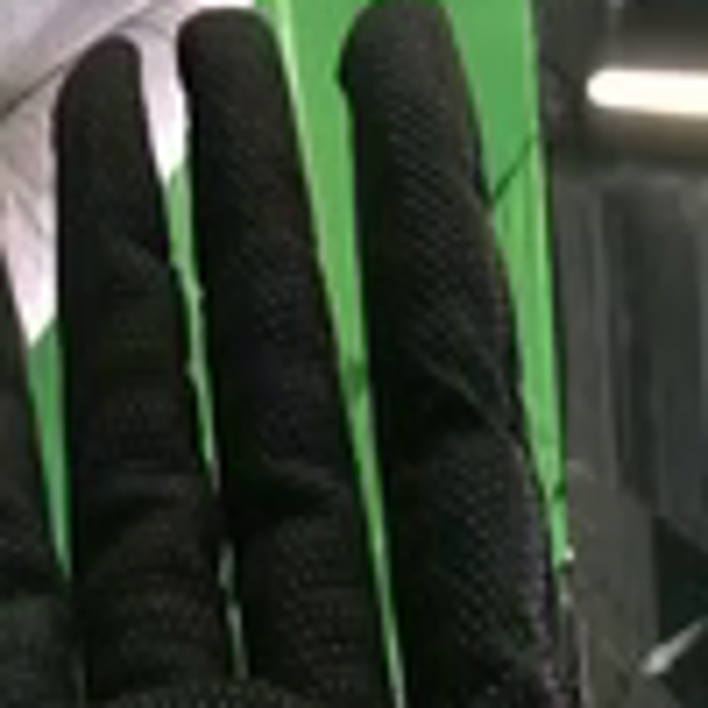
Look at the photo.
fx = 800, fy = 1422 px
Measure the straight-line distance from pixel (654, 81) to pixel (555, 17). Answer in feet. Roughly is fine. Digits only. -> 2
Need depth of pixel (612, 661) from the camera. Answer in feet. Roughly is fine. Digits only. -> 12
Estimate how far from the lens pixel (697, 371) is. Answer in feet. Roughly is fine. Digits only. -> 9
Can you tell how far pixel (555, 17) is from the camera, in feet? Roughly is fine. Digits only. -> 10
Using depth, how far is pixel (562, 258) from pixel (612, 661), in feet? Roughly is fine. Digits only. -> 3
